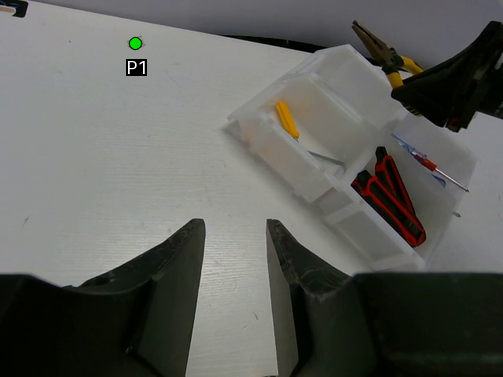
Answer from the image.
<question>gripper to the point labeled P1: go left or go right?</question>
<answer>left</answer>
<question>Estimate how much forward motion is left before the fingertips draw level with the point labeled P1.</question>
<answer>401 millimetres</answer>
